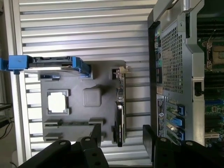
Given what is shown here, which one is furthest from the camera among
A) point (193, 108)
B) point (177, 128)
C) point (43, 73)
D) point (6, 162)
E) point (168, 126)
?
point (6, 162)

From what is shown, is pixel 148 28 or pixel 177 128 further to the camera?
pixel 148 28

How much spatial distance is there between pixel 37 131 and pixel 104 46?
0.287 meters

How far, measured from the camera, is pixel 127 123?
364 millimetres

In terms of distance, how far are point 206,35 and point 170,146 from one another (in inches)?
13.65

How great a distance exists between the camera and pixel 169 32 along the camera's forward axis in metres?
0.253

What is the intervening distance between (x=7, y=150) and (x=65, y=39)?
1451 millimetres

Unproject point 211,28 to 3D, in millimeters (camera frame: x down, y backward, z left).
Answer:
(-139, -331, -243)

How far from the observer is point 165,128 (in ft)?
1.128

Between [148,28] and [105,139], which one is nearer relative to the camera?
[148,28]

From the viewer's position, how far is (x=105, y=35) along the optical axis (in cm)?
35.3

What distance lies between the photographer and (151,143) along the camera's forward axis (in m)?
0.111

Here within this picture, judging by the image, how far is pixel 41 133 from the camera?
1.192ft

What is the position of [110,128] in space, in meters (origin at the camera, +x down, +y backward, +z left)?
(0.112, -0.360, 0.003)

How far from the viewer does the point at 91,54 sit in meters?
0.356

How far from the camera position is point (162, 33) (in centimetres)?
28.8

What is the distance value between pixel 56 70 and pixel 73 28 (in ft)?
0.621
